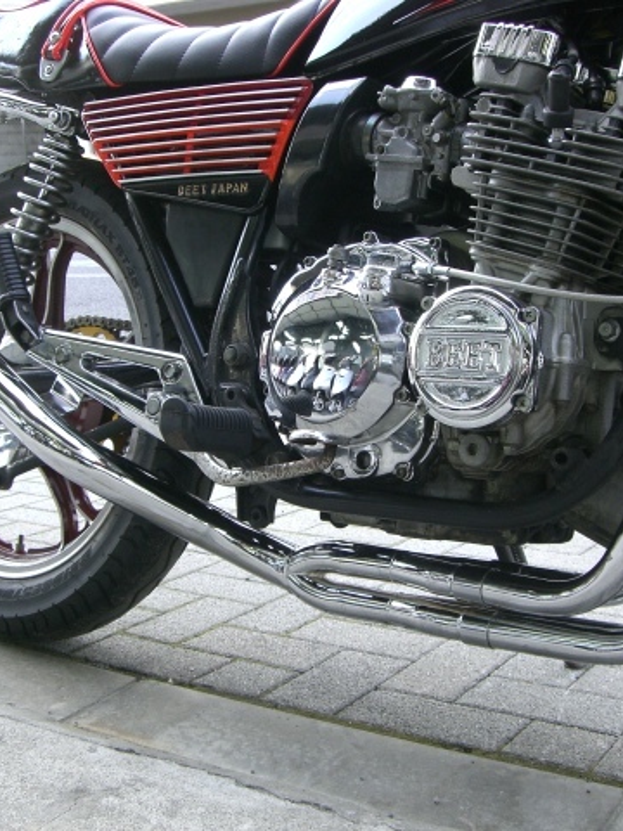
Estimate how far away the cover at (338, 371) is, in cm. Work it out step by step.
Opposite edges: (367, 234), (367, 479)
Actual span ≈ 23.5 cm
Span in pixels = 479 - 234 = 245 px
Focal length ≈ 1210 px
Depth = focal length × actual span / span in pixels = 1210 × 23.5 / 245 = 116.1 cm
